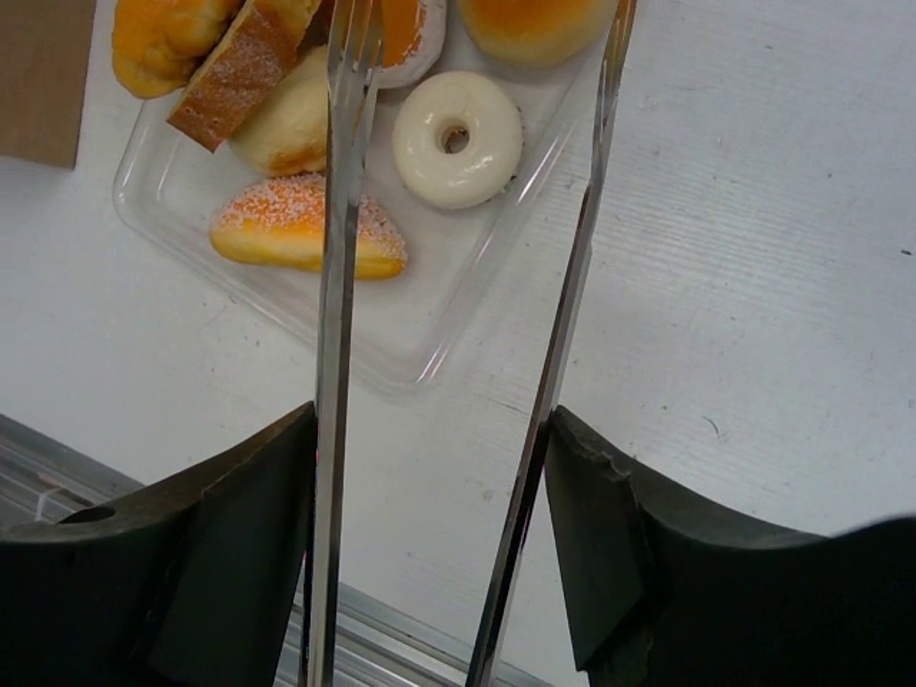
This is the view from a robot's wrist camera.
Compared with the fingertips, the white doughnut sits off to the side by 0.002 m to the right.
The gripper's remaining advance to be level with the white doughnut is 0.193 m.
